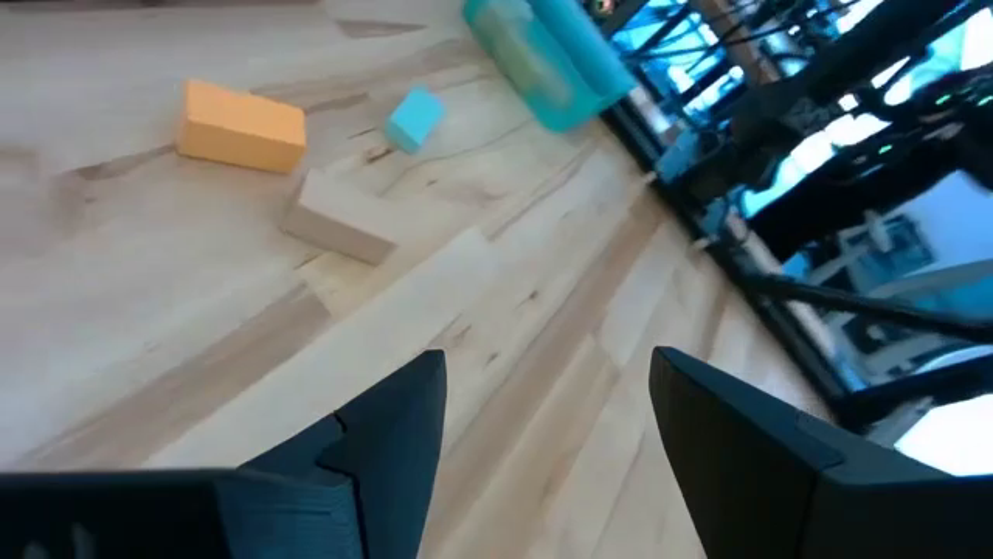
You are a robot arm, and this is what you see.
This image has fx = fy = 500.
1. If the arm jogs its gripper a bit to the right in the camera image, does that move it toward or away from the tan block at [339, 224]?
away from
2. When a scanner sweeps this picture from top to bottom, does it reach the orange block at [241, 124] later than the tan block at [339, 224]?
no
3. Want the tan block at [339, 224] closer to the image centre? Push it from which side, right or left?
left
